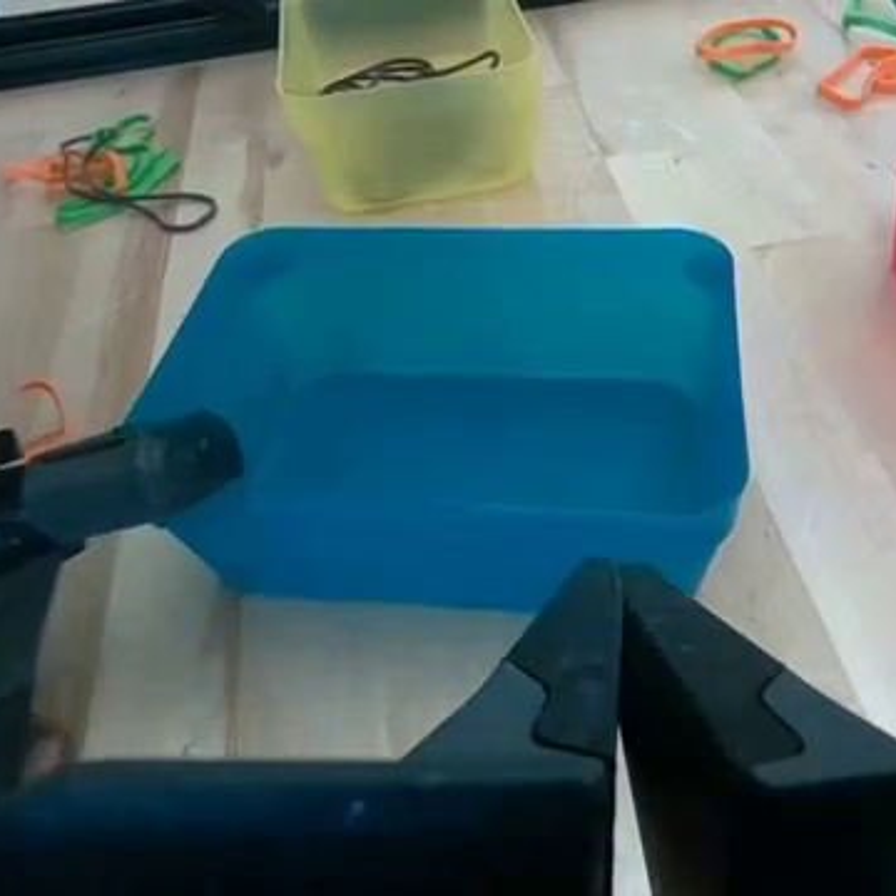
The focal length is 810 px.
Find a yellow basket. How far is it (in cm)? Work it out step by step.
Pixel: (411, 140)
Endpoints: (284, 105), (536, 105)
Size in the image = 536 − 284 = 252 px
Actual size ≈ 12.0 cm
Distance = focal length × actual size ÷ size in the image = 810 × 12.0 ÷ 252 = 38.6 cm
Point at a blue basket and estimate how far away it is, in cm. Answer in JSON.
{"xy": [474, 382], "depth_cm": 33.8}
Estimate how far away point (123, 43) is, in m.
0.553
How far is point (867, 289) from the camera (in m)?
0.364
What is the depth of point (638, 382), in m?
0.331
